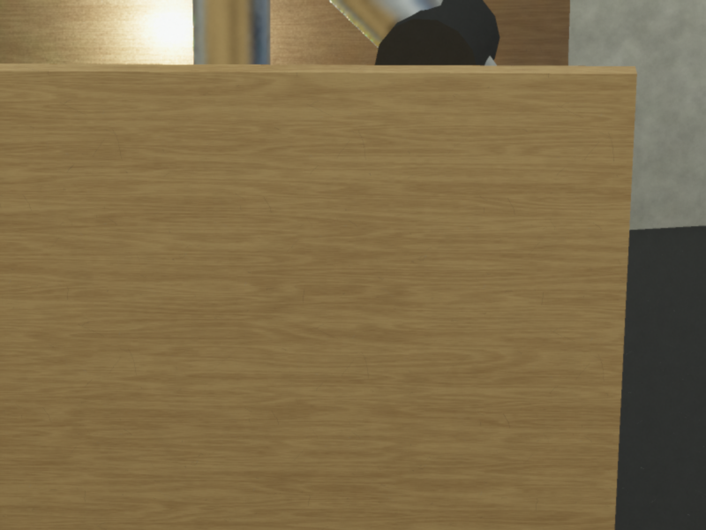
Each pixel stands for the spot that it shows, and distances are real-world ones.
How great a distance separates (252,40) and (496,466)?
47.0 cm

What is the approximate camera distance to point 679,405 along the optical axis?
13.193 ft

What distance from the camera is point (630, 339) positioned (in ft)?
14.114

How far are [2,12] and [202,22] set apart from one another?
37.27 inches

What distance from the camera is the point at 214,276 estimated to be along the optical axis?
1.715 meters

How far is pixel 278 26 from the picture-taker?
270.2 cm

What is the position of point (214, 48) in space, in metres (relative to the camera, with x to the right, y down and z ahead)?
(-0.134, -0.209, 1.850)

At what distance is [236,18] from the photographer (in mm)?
1834

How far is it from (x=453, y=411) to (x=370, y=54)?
1048 millimetres

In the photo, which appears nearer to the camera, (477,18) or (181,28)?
(477,18)

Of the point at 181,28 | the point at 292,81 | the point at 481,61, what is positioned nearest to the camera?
the point at 292,81

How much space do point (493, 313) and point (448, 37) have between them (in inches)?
10.33

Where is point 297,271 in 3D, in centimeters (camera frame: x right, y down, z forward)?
(-4.9, 0.6, 170.9)

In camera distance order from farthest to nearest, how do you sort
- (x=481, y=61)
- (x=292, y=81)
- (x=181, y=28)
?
(x=181, y=28) > (x=481, y=61) > (x=292, y=81)

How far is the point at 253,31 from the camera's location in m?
1.847

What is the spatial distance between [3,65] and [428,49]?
0.394 meters

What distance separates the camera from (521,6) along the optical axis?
2670 millimetres

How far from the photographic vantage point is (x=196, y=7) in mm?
1849

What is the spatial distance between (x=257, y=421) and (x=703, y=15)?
3.106m

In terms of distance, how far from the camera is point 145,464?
180.1 cm

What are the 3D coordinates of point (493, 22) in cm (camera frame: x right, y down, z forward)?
(13.6, -23.5, 185.7)

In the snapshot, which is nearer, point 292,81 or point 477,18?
point 292,81
